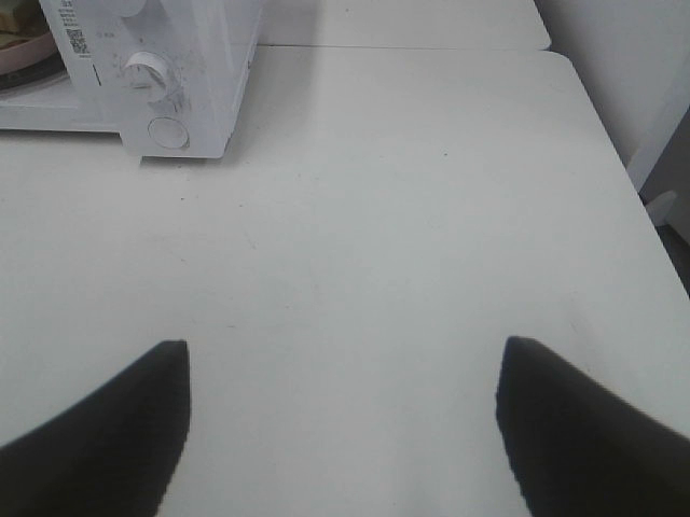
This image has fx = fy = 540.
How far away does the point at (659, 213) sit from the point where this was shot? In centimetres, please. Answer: About 131.9 centimetres
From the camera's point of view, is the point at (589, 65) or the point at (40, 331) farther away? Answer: The point at (589, 65)
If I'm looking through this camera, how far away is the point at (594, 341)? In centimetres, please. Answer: About 40.4 centimetres
